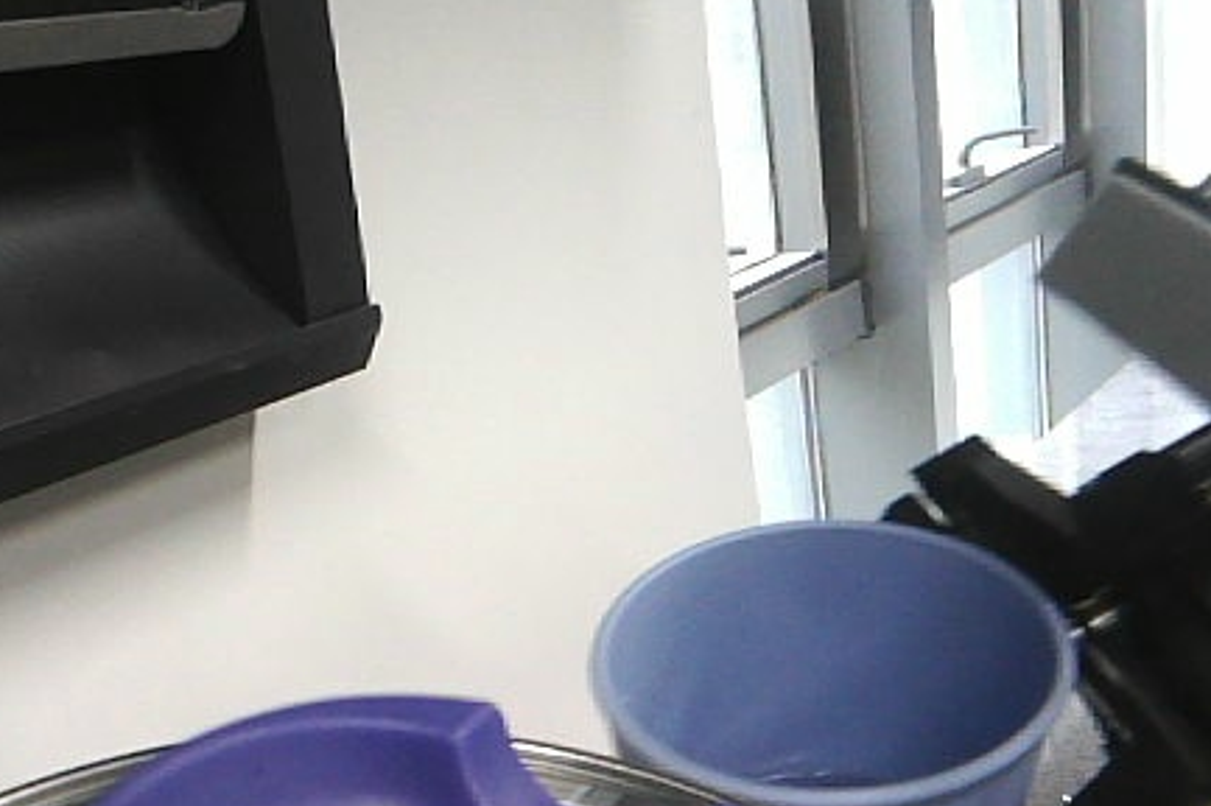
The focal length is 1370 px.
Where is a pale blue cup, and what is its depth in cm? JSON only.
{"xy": [865, 678], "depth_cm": 29.0}
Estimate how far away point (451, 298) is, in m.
0.630
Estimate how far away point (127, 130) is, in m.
0.471
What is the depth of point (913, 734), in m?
0.282
